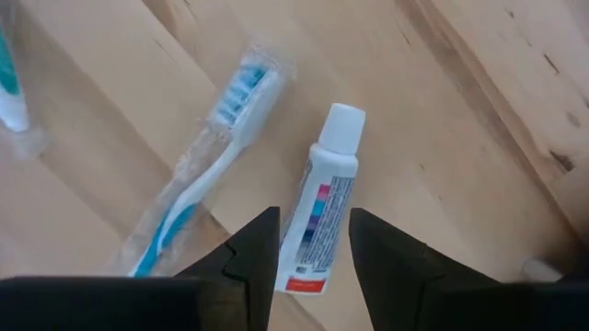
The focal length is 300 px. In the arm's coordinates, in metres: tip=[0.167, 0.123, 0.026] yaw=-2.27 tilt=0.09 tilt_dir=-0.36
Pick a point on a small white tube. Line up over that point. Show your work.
Small white tube: pixel (324, 202)
Spot straight below the gripper: (319, 197)
Gap right in the picture ~ 0.003 m
Gap up in the picture ~ -0.003 m
Picture right, in the arm's axes = (cos(yaw), sin(yaw)) = (cos(-2.27), sin(-2.27)) = (-0.644, -0.765)
Picture up, in the arm's axes = (-sin(yaw), cos(yaw)) = (0.765, -0.644)
Move = gap right * picture right + gap up * picture up = 0.003 * (-0.644, -0.765) + (-0.003) * (0.765, -0.644) = (-0.004, 0.000) m
New position = tip + move = (0.167, 0.123) + (-0.004, 0.000) = (0.163, 0.123) m
Distance to move = sqrt((-0.004)**2 + 0.000**2) = 0.004 m
Lined up before moving (within 0.02 m)? 0.004 < 0.02, so yes
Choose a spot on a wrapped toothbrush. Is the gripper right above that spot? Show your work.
Wrapped toothbrush: pixel (207, 184)
Spot straight below the gripper: (319, 197)
Gap right in the picture ~ -0.052 m
Gap up in the picture ~ 0.002 m
Picture right, in the arm's axes = (cos(yaw), sin(yaw)) = (cos(-2.27), sin(-2.27)) = (-0.644, -0.765)
Picture up, in the arm's axes = (-sin(yaw), cos(yaw)) = (0.765, -0.644)
Move = gap right * picture right + gap up * picture up = -0.052 * (-0.644, -0.765) + 0.002 * (0.765, -0.644) = (0.035, 0.038) m
New position = tip + move = (0.167, 0.123) + (0.035, 0.038) = (0.202, 0.161) m
Distance to move = sqrt(0.035**2 + 0.038**2) = 0.052 m
Lined up (within 0.02 m)? 0.052 >= 0.02, so no
